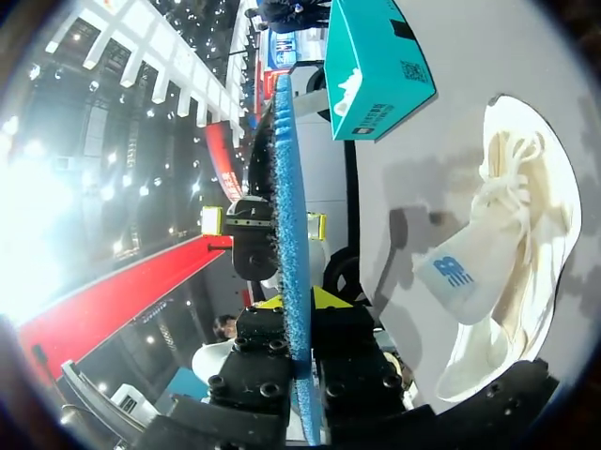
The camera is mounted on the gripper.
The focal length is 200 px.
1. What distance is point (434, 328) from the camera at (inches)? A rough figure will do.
Maybe 11 inches.
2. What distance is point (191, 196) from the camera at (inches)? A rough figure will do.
Maybe 193 inches.
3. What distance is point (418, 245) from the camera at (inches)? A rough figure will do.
Maybe 15 inches.
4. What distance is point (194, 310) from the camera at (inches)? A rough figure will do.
Maybe 180 inches.
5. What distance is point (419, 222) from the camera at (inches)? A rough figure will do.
Maybe 15 inches.
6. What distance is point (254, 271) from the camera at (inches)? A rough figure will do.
Maybe 10 inches.
